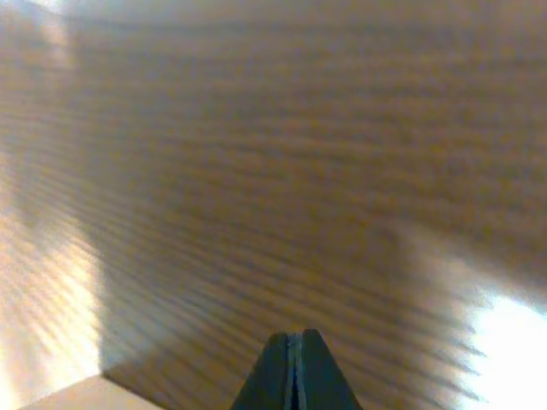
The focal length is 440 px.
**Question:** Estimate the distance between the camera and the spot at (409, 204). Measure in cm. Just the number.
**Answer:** 11.1

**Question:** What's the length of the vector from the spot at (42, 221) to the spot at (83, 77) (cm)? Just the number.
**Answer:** 11.4

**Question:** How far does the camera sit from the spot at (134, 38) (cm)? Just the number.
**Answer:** 18.6

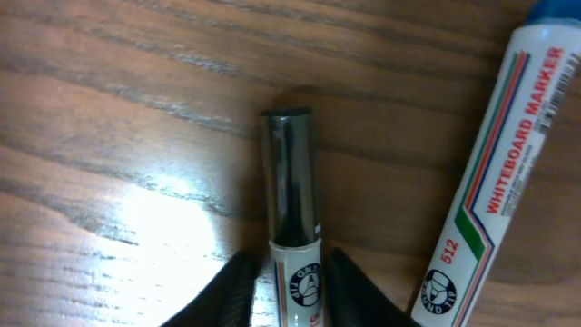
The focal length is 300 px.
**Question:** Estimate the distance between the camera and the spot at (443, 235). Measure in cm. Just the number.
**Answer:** 9.1

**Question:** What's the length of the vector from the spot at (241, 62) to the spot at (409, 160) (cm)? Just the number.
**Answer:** 6.0

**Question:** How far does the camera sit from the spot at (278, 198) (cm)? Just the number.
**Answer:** 8.1

